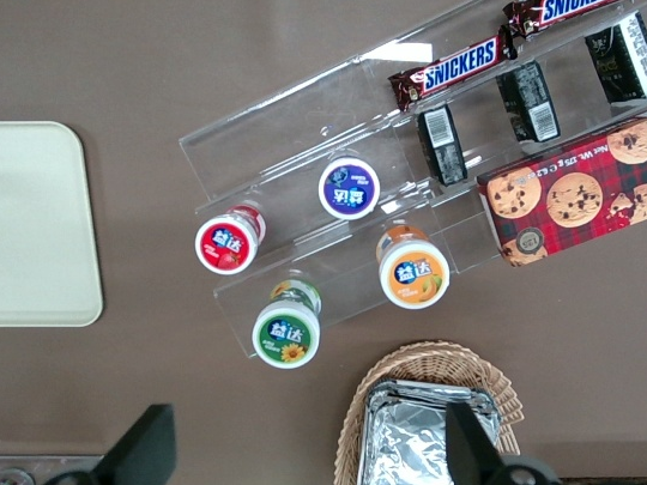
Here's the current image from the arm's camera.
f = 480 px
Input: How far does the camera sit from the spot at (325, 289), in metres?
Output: Estimated at 0.511 m.
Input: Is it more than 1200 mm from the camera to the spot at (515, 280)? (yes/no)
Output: No.
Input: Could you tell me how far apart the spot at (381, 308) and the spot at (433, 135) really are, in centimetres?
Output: The distance is about 24.9 cm.
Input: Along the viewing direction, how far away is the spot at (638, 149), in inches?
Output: Approximately 15.1 in.
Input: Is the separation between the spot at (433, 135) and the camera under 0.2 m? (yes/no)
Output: No.
